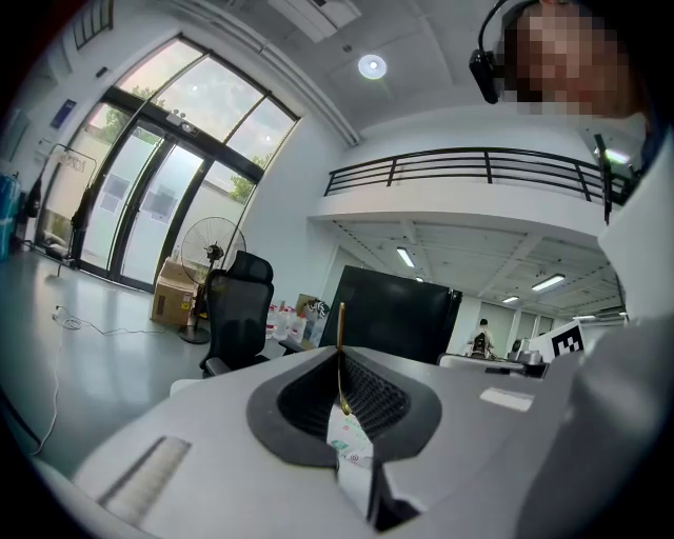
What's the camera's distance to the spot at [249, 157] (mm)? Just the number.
2369

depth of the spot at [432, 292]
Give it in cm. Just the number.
38.5

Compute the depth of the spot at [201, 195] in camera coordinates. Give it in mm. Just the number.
2007

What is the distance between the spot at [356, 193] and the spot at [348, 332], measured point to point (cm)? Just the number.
262.2

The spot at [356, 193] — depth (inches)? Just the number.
102.3

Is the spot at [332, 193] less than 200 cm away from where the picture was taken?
no

